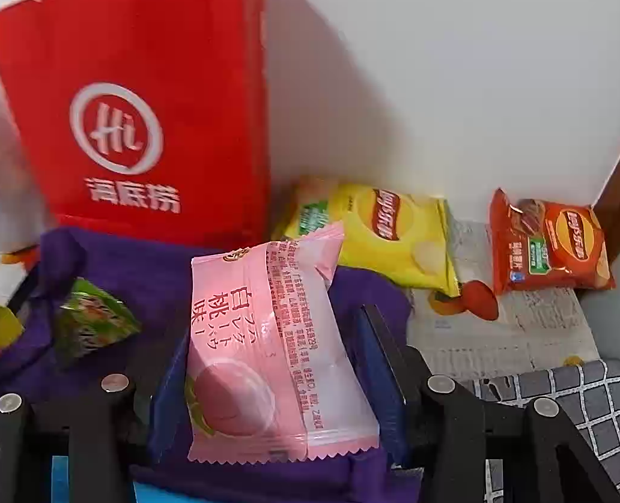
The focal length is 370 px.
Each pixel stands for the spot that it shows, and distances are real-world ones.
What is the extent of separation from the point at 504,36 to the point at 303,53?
0.641ft

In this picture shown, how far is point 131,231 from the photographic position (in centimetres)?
32.6

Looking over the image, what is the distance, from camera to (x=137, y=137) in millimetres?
251

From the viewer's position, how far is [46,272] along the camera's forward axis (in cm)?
29.5

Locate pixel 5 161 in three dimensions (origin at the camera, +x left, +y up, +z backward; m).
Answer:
(0.314, 0.086, -0.280)

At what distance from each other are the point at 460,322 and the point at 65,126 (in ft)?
1.30

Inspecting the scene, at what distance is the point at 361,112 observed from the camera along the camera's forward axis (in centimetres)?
34.4

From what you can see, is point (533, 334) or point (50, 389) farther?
point (533, 334)

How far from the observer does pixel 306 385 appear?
3.69 inches

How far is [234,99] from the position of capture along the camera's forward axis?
222 mm

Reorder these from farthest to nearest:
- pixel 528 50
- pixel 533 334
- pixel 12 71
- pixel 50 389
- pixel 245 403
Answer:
pixel 533 334, pixel 528 50, pixel 50 389, pixel 12 71, pixel 245 403

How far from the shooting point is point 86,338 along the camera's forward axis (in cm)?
24.4

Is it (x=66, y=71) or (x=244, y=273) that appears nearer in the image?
(x=244, y=273)

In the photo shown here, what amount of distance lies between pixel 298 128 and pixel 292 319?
11.57 inches

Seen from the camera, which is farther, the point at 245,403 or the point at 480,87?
the point at 480,87

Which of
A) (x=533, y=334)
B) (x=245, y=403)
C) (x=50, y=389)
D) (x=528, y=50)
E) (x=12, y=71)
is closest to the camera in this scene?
(x=245, y=403)

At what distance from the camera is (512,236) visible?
36.8 centimetres

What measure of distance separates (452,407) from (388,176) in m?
0.35

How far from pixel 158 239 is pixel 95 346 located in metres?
0.12

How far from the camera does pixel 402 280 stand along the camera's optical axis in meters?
0.34

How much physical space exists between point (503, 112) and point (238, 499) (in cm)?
40.8

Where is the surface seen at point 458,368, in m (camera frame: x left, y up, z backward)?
(-0.131, -0.104, -0.299)

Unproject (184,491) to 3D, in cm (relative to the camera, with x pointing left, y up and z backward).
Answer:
(7.1, -14.7, -18.0)
